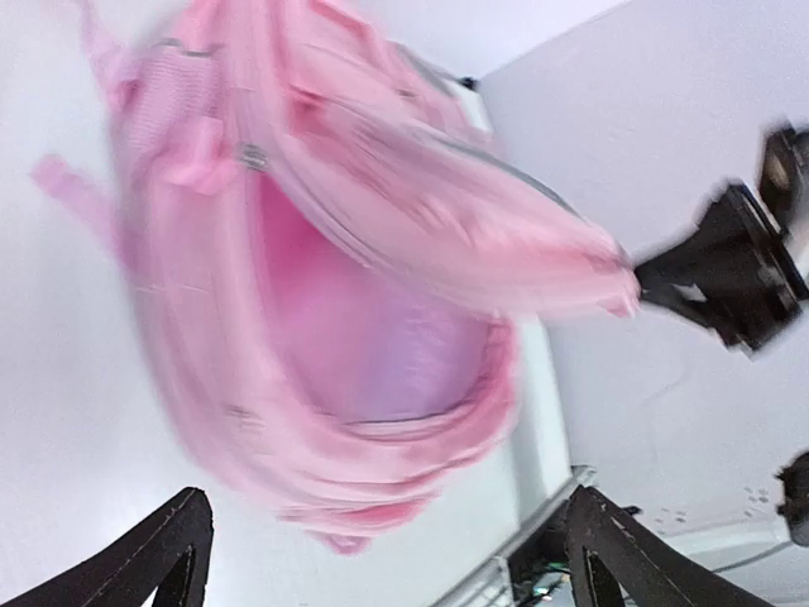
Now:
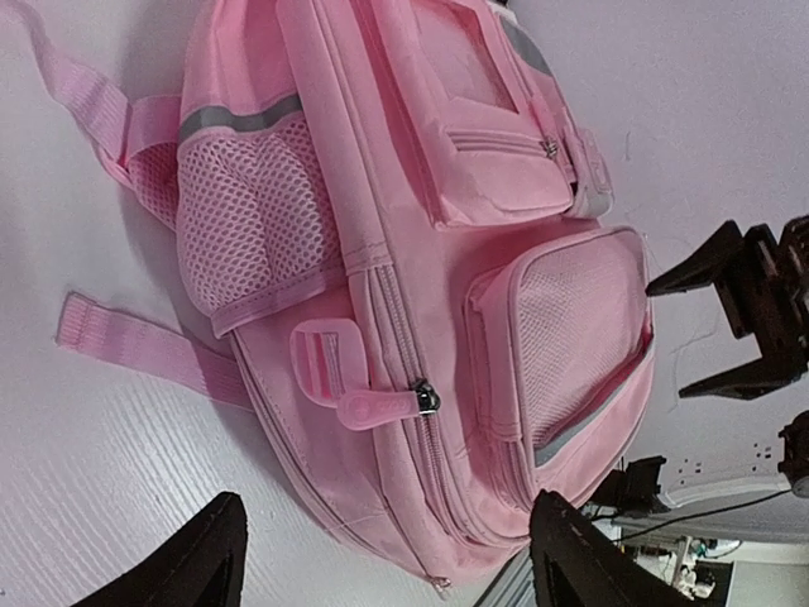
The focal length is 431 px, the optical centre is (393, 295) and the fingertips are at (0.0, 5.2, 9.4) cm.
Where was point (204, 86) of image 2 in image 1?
[171, 32]
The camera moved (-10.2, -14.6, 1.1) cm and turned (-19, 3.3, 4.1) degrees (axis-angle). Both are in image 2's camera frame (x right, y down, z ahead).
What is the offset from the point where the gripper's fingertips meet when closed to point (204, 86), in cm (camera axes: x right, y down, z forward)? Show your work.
Same point in image 1: (171, 32)
Lens distortion: too large to triangulate
Depth by eye ≈ 14.6 cm
Right of the camera ≈ -7.5 cm
Down from the camera ≈ -8.3 cm
Offset = (right, down, depth) - fingertips = (-7.5, -8.3, 14.6) - (0.0, 5.2, 9.4) = (-7.5, -13.5, 5.2) cm
Between the fingers? no
